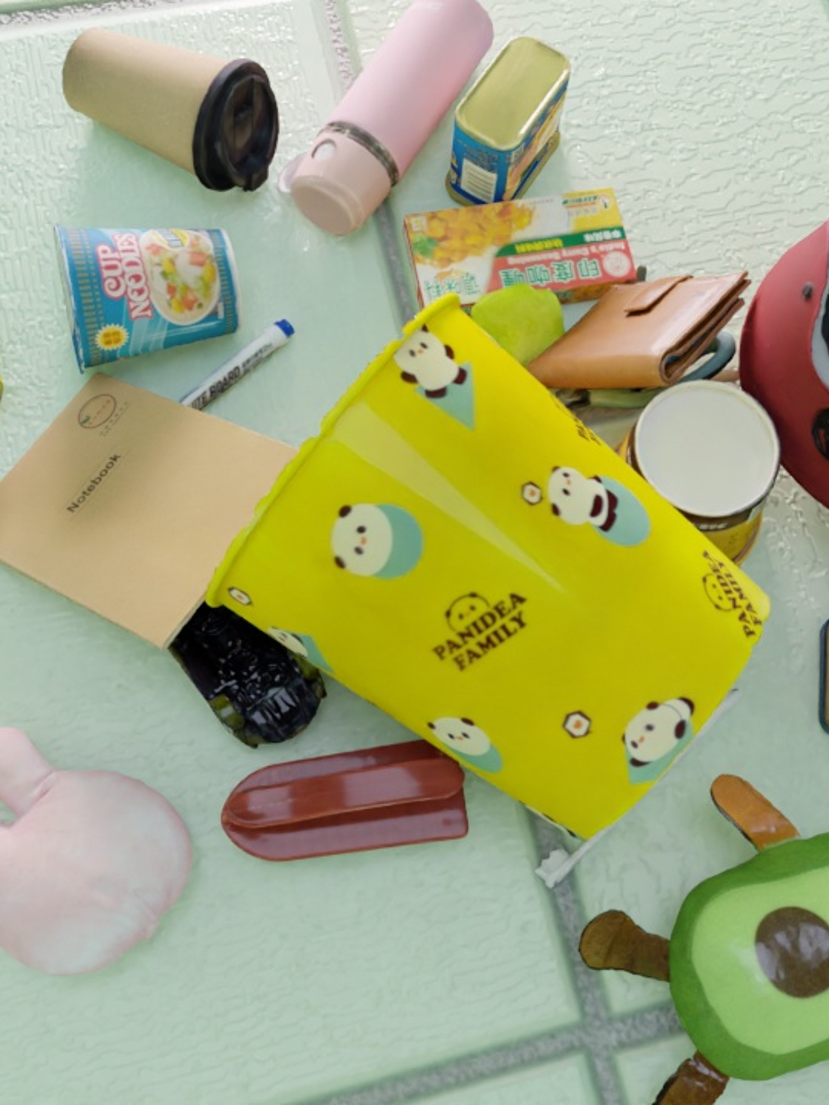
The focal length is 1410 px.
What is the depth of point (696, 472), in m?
0.857
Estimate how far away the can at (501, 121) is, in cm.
101.1
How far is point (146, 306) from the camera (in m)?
0.888
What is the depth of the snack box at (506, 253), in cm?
100.8
